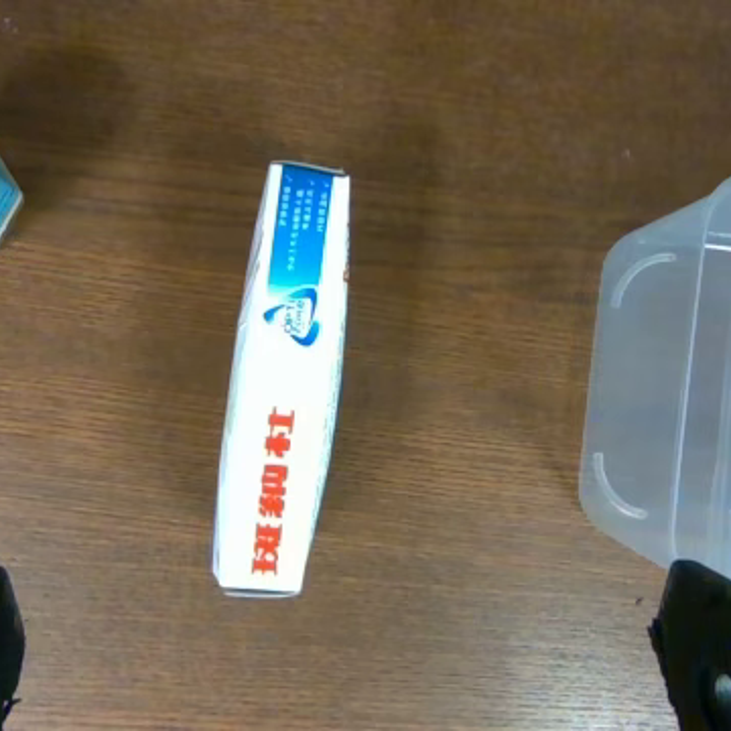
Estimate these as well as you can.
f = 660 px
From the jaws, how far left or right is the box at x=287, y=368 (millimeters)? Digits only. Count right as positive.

-16

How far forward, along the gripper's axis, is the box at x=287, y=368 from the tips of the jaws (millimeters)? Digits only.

97

